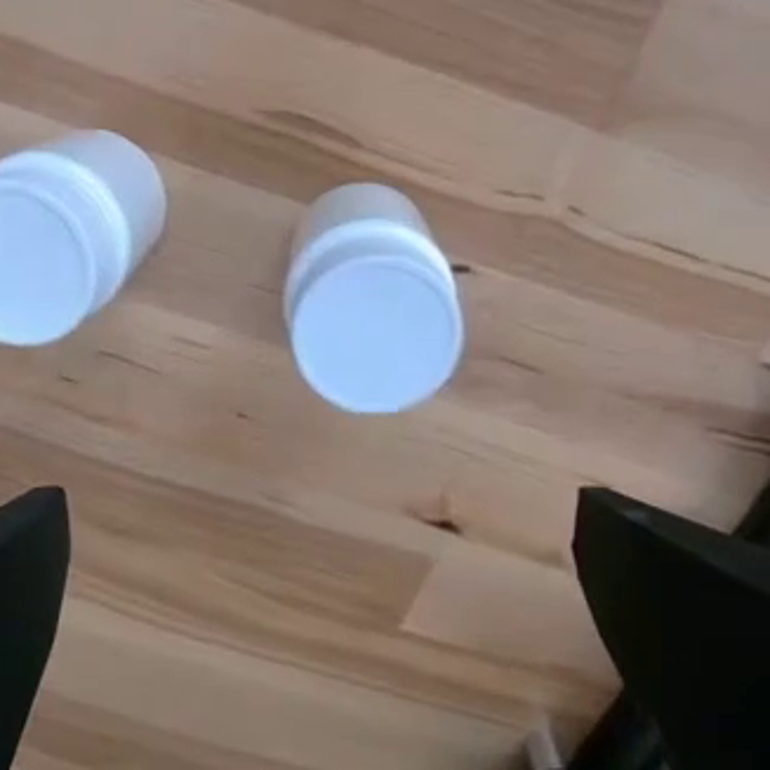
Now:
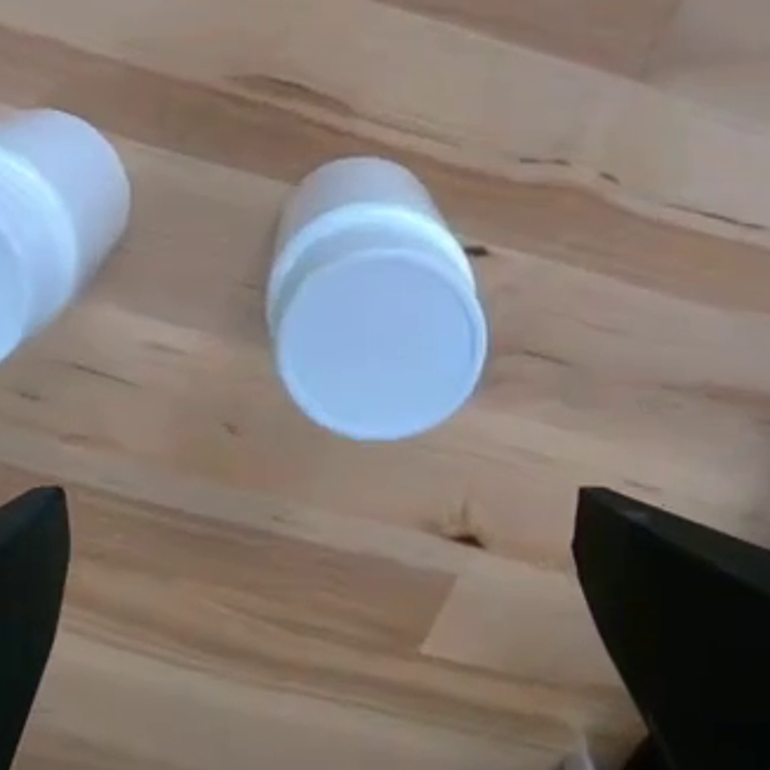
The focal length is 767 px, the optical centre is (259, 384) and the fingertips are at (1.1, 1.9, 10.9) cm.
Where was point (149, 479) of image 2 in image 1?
[165, 458]
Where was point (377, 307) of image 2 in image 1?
[376, 302]
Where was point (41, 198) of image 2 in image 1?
[104, 204]
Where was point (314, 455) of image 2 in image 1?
[313, 443]
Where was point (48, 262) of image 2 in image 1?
[108, 257]
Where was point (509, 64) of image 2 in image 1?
[492, 112]
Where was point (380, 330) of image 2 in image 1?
[377, 321]
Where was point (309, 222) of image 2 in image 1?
[320, 235]
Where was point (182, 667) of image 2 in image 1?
[184, 637]
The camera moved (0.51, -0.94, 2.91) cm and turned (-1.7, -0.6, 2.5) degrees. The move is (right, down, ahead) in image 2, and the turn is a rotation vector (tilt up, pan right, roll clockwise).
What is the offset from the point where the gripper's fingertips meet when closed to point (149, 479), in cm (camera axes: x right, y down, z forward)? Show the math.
Match in image 1: (165, 458)
Lens distortion: small
Corrected for the turn = (165, 458) rotated by (1.7, 0.6, -2.5) degrees = (176, 439)
Disparity in y = 439 - 479 = -40 px
Pixels from centre = 439 - 384 = 55 px
Depth = (focal length * move down - pixels from centre * move ahead) / disparity = (767 * (-0.94) - 55 * 2.91) / (-40) = (-720.98 - 160.05) / (-40) = -881.03 / (-40) = 22.0 cm
Right of the camera = (x - centre x) * depth / focal length = (149 - 259) * 22.0 / 767 = -3.2 cm
Down from the camera = (y - centre y) * depth / focal length = (479 - 384) * 22.0 / 767 = 2.7 cm
Offset = (right, down, depth) - fingertips = (-3.2, 2.7, 22.0) - (1.1, 1.9, 10.9) = (-4.3, 0.8, 11.1) cm
Between the fingers? no
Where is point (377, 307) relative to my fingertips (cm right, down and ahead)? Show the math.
Match in image 1: (376, 302)
Lens distortion: small
Corrected for the turn = (376, 302) rotated by (1.7, 0.6, -2.5) degrees = (380, 274)
Disparity in y = 274 - 307 = -33 px
Pixels from centre = 274 - 384 = -110 px
Depth = (focal length * move down - pixels from centre * move ahead) / disparity = (767 * (-0.94) - (-110) * 2.91) / (-33) = (-720.98 - (-320.1)) / (-33) = -400.88 / (-33) = 12.1 cm
Right of the camera = (x - centre x) * depth / focal length = (377 - 259) * 12.1 / 767 = 1.9 cm
Down from the camera = (y - centre y) * depth / focal length = (307 - 384) * 12.1 / 767 = -1.2 cm
Offset = (right, down, depth) - fingertips = (1.9, -1.2, 12.1) - (1.1, 1.9, 10.9) = (0.8, -3.1, 1.2) cm
Between the fingers? no
